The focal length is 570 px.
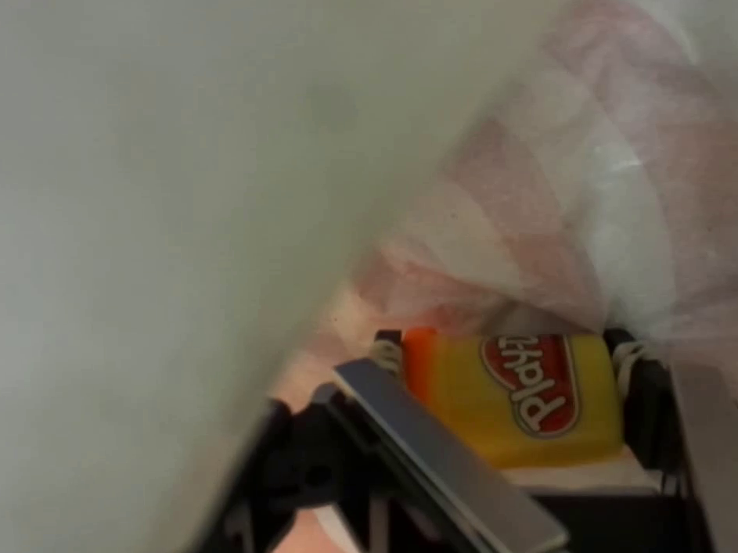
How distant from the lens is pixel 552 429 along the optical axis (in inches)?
5.10

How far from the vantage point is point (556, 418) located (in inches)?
5.13

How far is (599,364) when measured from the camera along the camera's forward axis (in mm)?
136

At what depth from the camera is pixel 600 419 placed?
0.129m

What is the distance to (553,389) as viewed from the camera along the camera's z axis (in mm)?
134

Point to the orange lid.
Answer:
(419, 364)

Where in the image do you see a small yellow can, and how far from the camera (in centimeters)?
(519, 403), 13.4 centimeters

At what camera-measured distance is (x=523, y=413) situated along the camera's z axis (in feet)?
0.433
